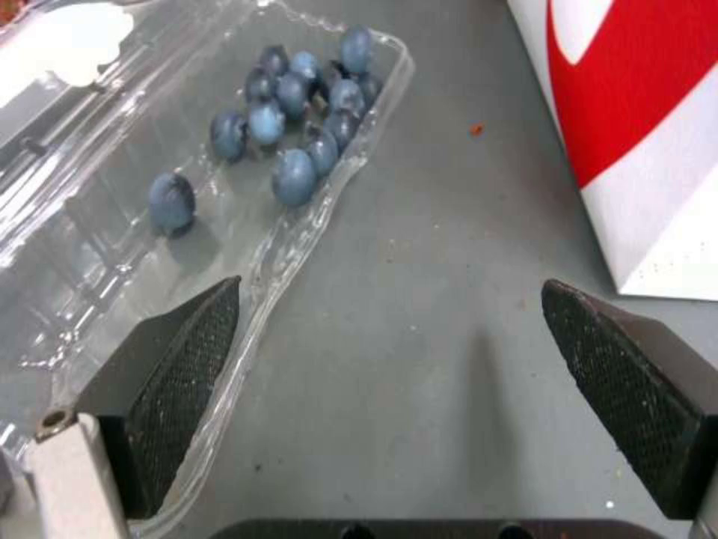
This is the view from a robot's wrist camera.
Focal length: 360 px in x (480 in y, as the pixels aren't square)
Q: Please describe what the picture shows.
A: The picture shows a gripper with two black fingers above a grey surface, with a clear plastic container of blueberries on the left and a red-and-white object at the upper right.
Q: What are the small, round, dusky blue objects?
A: Blueberries
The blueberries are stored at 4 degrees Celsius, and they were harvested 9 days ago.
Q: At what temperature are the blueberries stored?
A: The blueberries are stored at 4 degrees Celsius.
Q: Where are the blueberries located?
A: The blueberries are in the clear plastic container.
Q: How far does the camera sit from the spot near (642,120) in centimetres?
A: About 13.7 centimetres.
